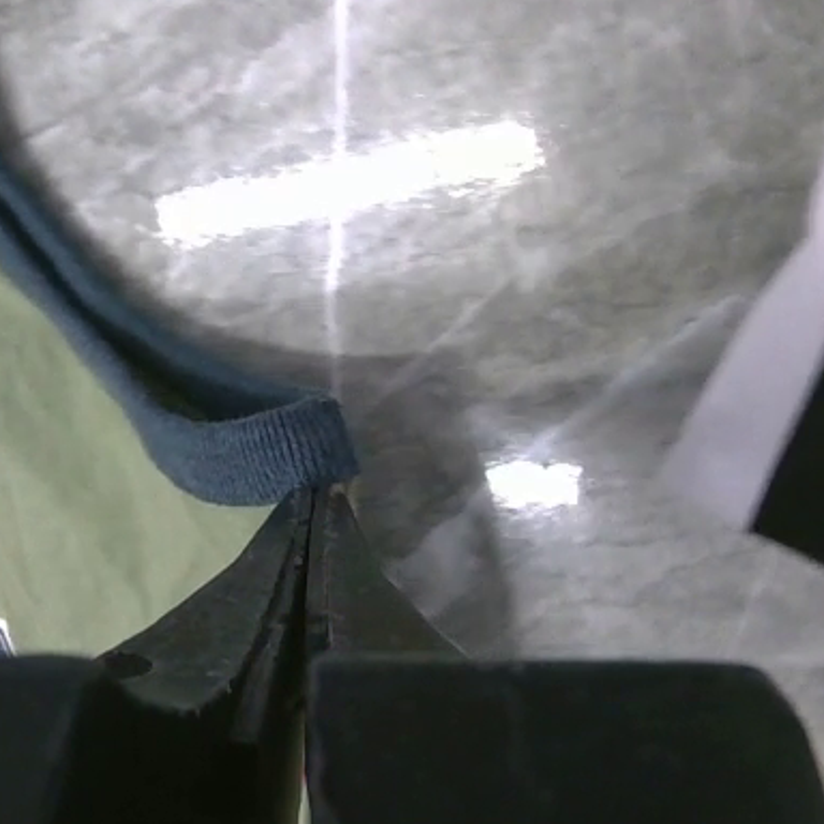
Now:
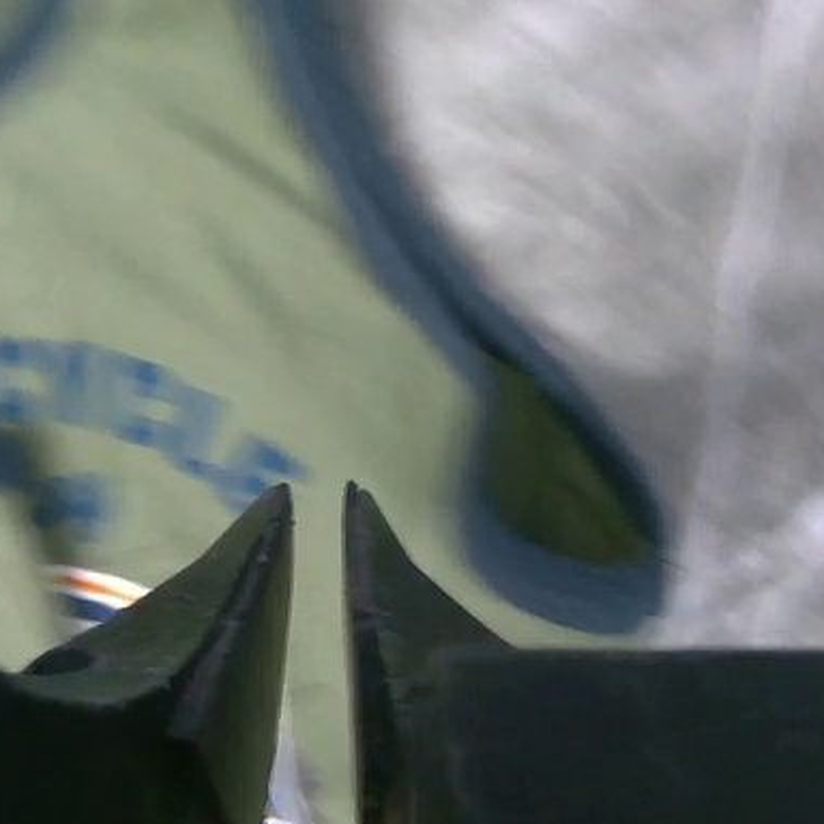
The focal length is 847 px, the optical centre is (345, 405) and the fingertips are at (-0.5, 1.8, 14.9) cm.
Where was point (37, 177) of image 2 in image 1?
out of view
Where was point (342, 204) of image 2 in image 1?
out of view
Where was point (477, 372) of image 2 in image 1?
[104, 363]
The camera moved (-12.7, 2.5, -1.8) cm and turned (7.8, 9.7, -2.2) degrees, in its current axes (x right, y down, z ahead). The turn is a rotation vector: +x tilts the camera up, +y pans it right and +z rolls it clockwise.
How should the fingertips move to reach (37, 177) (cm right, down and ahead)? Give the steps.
In image 1: out of view, so can't triangulate
Depth ≈ 23.8 cm
Right of the camera = (x - centre x) * depth / focal length = (37 - 345) * 23.8 / 847 = -8.7 cm
Down from the camera = (y - centre y) * depth / focal length = (177 - 405) * 23.8 / 847 = -6.4 cm
Offset = (right, down, depth) - fingertips = (-8.7, -6.4, 23.8) - (-0.5, 1.8, 14.9) = (-8.2, -8.2, 8.9) cm
Is that point where the fingertips would close? no
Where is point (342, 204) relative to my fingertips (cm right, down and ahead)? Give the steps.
In image 1: out of view, so can't triangulate
Depth ≈ 21.3 cm
Right of the camera = (x - centre x) * depth / focal length = (342 - 345) * 21.3 / 847 = -0.1 cm
Down from the camera = (y - centre y) * depth / focal length = (204 - 405) * 21.3 / 847 = -5.1 cm
Offset = (right, down, depth) - fingertips = (-0.1, -5.1, 21.3) - (-0.5, 1.8, 14.9) = (0.4, -6.9, 6.4) cm
Is that point where the fingertips would close? no
